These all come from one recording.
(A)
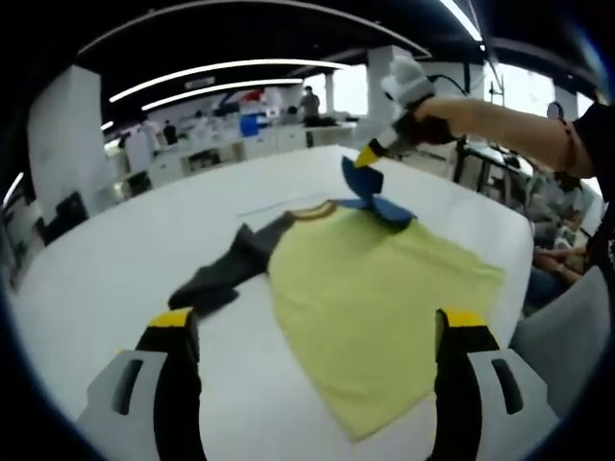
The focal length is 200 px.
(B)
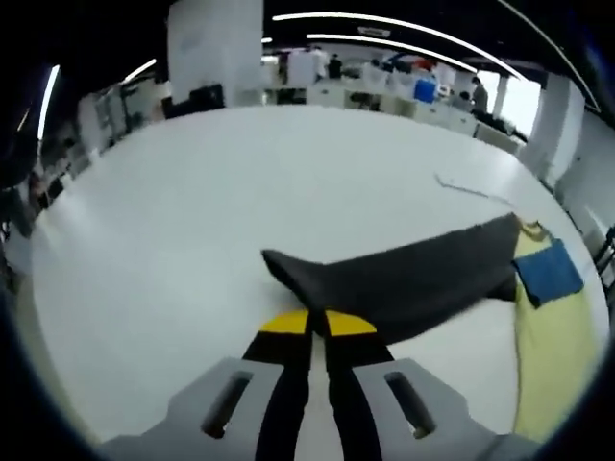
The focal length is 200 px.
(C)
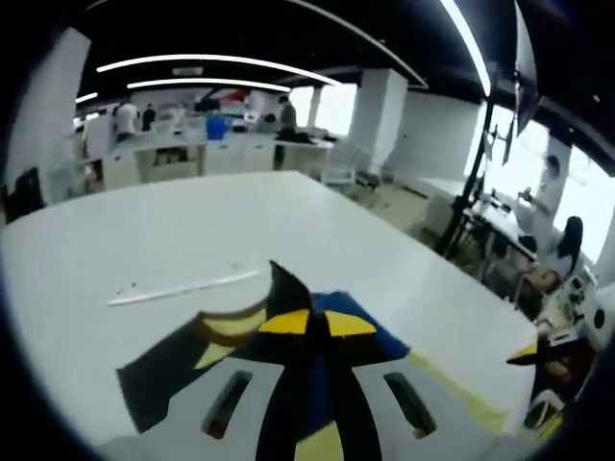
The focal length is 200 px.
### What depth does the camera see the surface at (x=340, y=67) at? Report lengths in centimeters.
382.1 centimeters.

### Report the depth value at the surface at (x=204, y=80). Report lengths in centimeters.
401.1 centimeters.

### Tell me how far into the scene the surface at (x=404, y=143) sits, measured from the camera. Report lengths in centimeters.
409.4 centimeters.

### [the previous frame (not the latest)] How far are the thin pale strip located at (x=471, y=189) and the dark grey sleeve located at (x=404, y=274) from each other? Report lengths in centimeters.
31.1 centimeters.

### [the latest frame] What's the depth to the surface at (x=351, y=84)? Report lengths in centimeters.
426.2 centimeters.

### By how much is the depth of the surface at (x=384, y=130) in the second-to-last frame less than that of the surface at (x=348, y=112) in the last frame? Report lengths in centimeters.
393.2 centimeters.

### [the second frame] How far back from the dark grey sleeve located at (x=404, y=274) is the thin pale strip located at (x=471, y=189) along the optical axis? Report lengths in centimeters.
15.1 centimeters.

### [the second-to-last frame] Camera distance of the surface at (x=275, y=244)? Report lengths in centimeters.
22.9 centimeters.

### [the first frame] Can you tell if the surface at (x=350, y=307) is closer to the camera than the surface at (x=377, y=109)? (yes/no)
Yes.

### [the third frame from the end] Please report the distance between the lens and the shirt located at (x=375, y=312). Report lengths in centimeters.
23.8 centimeters.

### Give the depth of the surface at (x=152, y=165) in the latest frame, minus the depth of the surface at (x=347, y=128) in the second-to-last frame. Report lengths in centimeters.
259.7 centimeters.

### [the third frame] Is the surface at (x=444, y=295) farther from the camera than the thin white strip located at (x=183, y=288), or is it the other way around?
The surface at (x=444, y=295).

